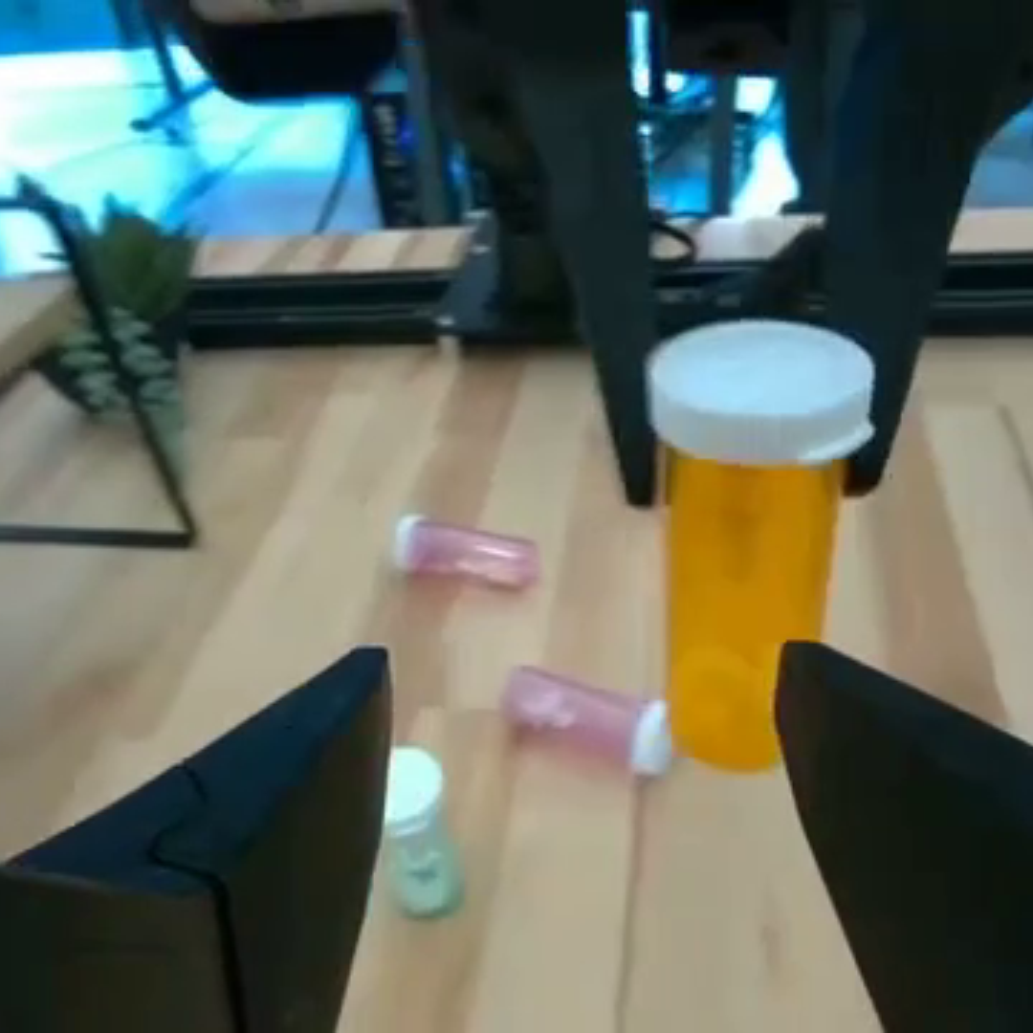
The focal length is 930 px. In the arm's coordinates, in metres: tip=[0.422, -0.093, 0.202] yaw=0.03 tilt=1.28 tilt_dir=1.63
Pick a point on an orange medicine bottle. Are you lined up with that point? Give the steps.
Orange medicine bottle: at (747, 586)
Spot straight below the gripper: below the image
Error right in the image ≈ 0.023 m
Error up in the image ≈ 0.016 m
Image right, in the arm's axes = (cos(yaw), sin(yaw)) = (cos(0.03), sin(0.03)) = (1.000, 0.030)
Image up, in the arm's axes = (-sin(yaw), cos(yaw)) = (-0.030, 1.000)
Move = error right * image right + error up * image up = 0.023 * (1.000, 0.030) + 0.016 * (-0.030, 1.000) = (0.023, 0.017) m
New position = tip + move = (0.422, -0.093) + (0.023, 0.017) = (0.445, -0.076) m
Length of the move = sqrt(0.023^2 + 0.017^2) = 0.029 m
Lined up (within 0.02 m)? 0.029 >= 0.02, so no
